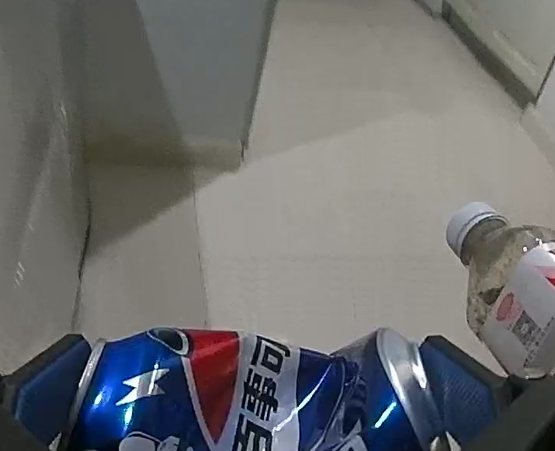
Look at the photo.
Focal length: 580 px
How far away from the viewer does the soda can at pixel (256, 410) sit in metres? 0.12 meters
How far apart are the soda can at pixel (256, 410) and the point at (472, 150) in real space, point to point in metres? 1.73 meters
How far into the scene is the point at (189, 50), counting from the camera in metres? 1.18 meters
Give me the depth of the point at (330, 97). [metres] 1.77 meters
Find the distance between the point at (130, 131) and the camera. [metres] 1.29 meters
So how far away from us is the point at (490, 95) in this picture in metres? 2.04 meters
